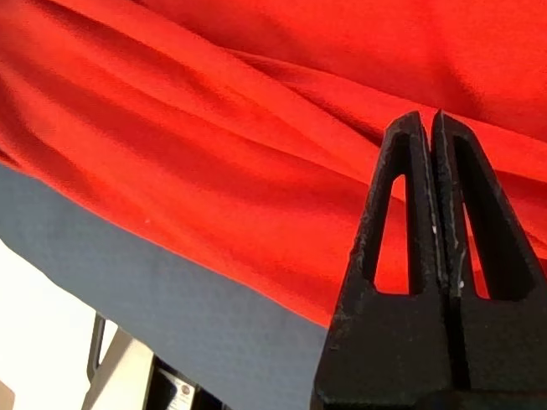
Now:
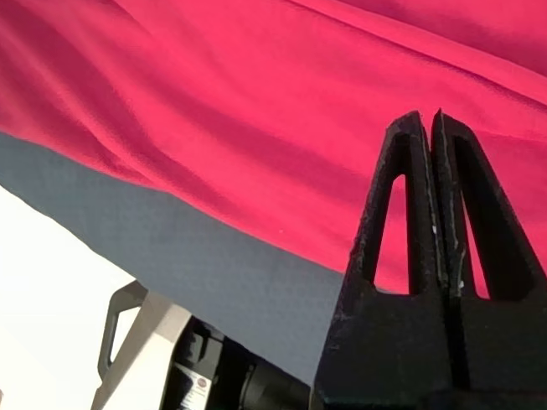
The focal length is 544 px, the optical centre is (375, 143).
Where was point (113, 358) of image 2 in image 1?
[101, 360]
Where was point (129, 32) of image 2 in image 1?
[4, 18]
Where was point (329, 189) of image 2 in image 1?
[190, 181]
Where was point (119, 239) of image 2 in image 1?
[24, 238]
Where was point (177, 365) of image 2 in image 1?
[160, 371]
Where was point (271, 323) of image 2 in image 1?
[163, 328]
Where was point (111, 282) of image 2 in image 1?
hidden
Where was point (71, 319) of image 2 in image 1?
[76, 324]
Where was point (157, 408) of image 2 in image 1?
out of view
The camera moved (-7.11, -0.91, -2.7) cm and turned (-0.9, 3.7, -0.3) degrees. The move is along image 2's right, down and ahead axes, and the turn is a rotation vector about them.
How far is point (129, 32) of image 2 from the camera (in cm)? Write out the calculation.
Match in image 1: (4, 18)
Lens distortion: small
Without the rotation = (4, 18) rotated by (0.9, -3.7, 0.3) degrees = (-51, 1)
Disparity in x = -51 - 129 = -180 px
Pixels from centre = -51 - 375 = -426 px
Depth = (focal length * move right - pixels from centre * move ahead) / disparity = (544 * (-7.11) - (-426) * (-2.7)) / (-180) = (-3867.84 - 1150.2) / (-180) = -5018.04 / (-180) = 27.9 cm
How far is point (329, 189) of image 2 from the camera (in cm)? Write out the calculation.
Match in image 1: (190, 181)
Lens distortion: small
Without the rotation = (190, 181) rotated by (0.9, -3.7, 0.3) degrees = (150, 172)
Disparity in x = 150 - 329 = -179 px
Pixels from centre = 150 - 375 = -225 px
Depth = (focal length * move right - pixels from centre * move ahead) / disparity = (544 * (-7.11) - (-225) * (-2.7)) / (-179) = (-3867.84 - 607.5) / (-179) = -4475.34 / (-179) = 25.0 cm
